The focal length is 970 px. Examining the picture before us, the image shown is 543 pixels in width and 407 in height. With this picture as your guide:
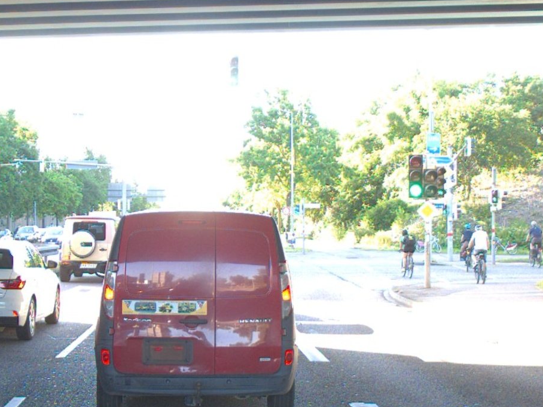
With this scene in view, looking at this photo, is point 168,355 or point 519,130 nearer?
point 168,355

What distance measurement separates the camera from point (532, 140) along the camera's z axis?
7357cm

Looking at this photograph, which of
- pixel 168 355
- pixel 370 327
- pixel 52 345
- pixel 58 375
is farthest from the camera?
pixel 370 327

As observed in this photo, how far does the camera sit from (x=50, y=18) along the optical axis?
17.9m

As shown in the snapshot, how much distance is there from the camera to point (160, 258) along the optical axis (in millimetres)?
7777

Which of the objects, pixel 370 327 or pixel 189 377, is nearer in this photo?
pixel 189 377

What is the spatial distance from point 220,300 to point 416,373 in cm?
421

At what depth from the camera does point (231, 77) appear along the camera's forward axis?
26134 millimetres

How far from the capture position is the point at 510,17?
60.5 feet

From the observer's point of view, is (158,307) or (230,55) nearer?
(158,307)

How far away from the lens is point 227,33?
18940 millimetres

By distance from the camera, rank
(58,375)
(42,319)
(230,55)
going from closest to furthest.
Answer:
1. (58,375)
2. (42,319)
3. (230,55)

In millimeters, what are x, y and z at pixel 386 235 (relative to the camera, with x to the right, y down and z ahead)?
(8525, 2286, 72646)

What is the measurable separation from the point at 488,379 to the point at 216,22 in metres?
9.43

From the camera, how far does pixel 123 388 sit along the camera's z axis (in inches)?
302

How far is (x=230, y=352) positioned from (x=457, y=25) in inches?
482

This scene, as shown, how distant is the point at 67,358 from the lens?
39.2 feet

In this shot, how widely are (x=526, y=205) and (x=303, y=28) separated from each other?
54.0 meters

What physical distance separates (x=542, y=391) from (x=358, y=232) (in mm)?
67433

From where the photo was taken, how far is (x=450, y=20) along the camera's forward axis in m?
18.7

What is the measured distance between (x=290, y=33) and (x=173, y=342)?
12.0 meters

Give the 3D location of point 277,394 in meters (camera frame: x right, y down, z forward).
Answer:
(0.05, 1.48, 7.83)

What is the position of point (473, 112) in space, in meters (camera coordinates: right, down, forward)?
(14.42, -6.18, 70.12)
